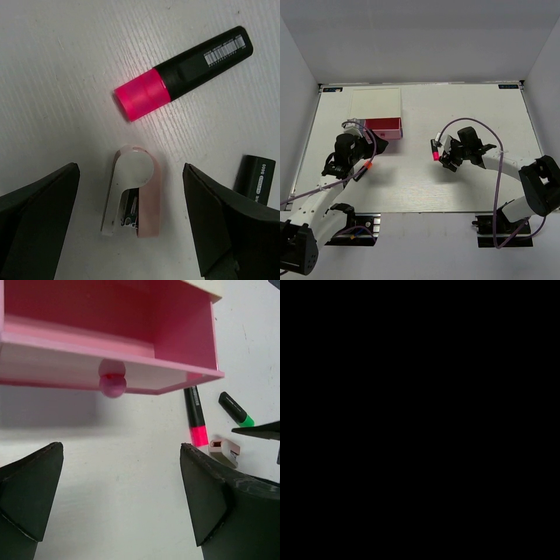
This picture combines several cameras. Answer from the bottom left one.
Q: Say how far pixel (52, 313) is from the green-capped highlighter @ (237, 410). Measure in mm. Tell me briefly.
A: 384 millimeters or so.
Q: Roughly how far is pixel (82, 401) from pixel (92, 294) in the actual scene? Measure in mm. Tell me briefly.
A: Around 119 millimeters, point to point.
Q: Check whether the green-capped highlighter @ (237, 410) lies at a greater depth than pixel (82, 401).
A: yes
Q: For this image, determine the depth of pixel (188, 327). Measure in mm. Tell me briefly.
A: 200 millimeters.
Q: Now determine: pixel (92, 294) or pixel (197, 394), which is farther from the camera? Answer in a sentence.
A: That's pixel (197, 394).
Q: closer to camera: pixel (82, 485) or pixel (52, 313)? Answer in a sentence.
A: The nearer one is pixel (52, 313).
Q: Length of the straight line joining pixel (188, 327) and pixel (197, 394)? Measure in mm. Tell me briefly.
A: Estimated: 196 millimeters.
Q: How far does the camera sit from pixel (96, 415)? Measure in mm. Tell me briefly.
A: About 282 millimeters from the camera.
